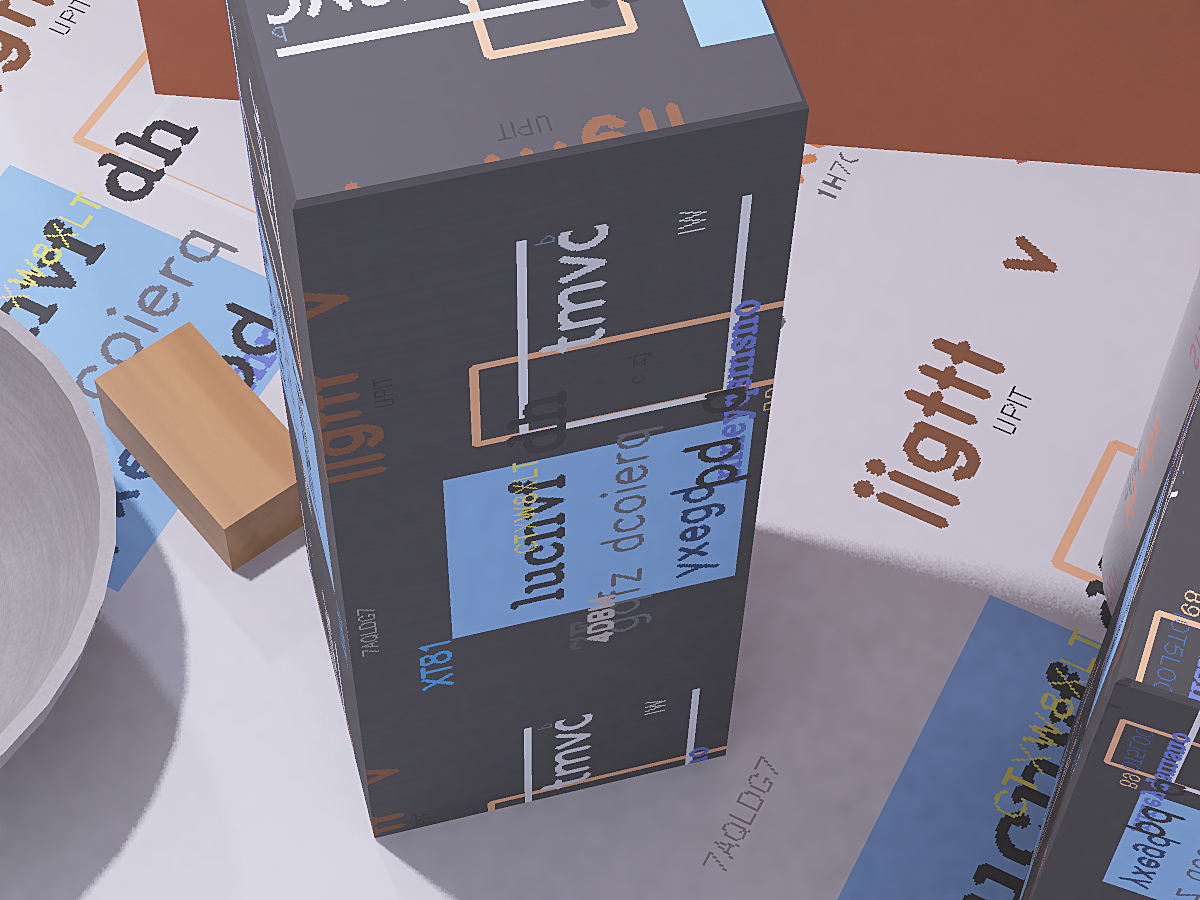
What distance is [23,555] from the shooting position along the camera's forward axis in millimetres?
511

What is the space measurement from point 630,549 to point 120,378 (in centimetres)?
14.9

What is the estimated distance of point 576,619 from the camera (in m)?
0.441

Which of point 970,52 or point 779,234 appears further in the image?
point 970,52

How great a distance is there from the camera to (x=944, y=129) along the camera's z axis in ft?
1.903

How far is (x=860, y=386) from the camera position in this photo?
0.551 m

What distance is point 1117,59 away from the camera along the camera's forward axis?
556 millimetres

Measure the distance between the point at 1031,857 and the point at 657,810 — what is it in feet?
0.235

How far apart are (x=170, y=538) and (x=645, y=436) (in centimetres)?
16.1

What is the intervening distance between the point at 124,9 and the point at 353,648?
23.5 centimetres

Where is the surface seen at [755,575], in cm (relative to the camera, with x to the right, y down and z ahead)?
(3.2, 2.5, 52.5)

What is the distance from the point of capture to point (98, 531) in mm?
482

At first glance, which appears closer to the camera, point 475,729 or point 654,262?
point 654,262

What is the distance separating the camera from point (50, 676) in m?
0.463

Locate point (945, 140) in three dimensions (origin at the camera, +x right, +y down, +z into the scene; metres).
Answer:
(0.078, -0.070, 0.583)

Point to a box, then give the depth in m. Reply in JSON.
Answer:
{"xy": [524, 369], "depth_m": 0.375}

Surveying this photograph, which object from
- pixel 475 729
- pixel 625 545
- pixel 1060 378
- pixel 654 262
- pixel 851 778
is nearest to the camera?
pixel 654 262

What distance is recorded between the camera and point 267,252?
41.9 cm
